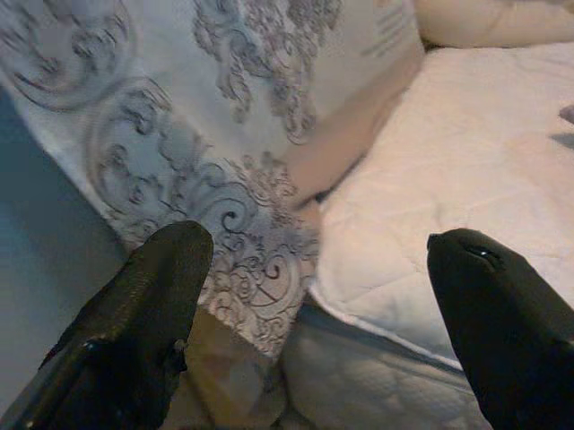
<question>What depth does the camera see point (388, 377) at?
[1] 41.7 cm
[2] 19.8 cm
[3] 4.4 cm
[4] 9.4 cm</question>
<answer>[1] 41.7 cm</answer>
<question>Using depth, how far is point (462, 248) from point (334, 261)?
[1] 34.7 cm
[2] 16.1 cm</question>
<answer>[1] 34.7 cm</answer>
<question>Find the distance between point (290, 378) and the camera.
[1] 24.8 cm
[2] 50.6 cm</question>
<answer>[2] 50.6 cm</answer>
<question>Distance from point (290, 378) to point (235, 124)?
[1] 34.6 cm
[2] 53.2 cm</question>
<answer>[1] 34.6 cm</answer>
